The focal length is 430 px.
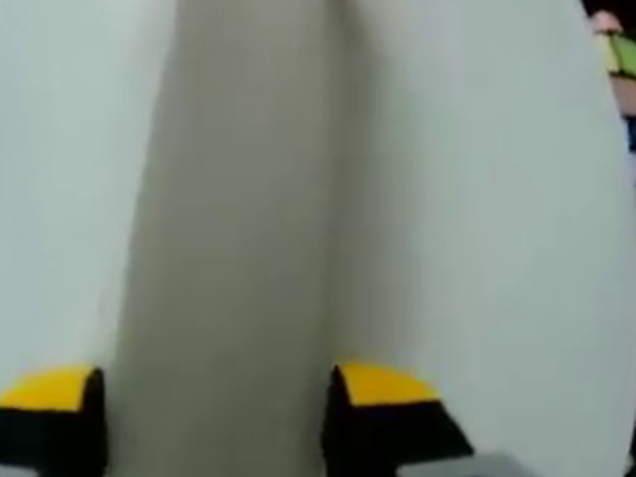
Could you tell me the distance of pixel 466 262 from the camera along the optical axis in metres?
0.150

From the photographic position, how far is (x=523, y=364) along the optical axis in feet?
0.482

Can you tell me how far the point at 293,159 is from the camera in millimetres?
108

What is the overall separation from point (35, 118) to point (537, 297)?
205 mm

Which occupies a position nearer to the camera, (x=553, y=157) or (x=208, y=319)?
(x=208, y=319)

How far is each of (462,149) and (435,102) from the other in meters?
0.022

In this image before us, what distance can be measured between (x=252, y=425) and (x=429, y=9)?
18.3 centimetres

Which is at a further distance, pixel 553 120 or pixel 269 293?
pixel 553 120

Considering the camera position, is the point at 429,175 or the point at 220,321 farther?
the point at 429,175

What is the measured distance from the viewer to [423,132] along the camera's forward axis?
0.157 metres

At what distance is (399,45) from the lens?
165 millimetres

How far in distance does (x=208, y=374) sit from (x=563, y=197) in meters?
0.162

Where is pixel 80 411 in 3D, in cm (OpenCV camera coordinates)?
(-4.9, 4.0, 7.7)

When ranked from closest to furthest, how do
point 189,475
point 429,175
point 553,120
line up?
point 189,475 < point 429,175 < point 553,120

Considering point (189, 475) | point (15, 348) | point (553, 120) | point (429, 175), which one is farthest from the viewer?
point (553, 120)

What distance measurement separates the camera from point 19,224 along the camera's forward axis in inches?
4.63

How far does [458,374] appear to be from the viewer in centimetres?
14.1

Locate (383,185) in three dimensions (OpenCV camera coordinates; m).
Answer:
(0.023, -0.018, 0.149)

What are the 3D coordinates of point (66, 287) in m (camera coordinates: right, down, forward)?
(-0.079, 0.018, 0.118)

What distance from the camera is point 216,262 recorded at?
97 millimetres

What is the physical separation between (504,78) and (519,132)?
2.8cm

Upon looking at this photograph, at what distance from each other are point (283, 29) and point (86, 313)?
0.107 meters

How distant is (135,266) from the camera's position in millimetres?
98
